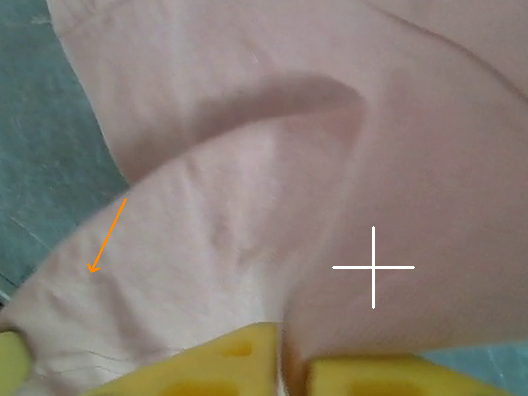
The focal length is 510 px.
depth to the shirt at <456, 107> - 5 in
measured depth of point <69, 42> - 9 in
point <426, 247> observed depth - 4 in
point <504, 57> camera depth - 4 in
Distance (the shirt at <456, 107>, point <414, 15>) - 1 in
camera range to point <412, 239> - 4 in
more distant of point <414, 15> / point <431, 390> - point <414, 15>
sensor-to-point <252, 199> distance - 6 in
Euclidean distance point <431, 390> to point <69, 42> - 8 in
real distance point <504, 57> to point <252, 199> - 3 in
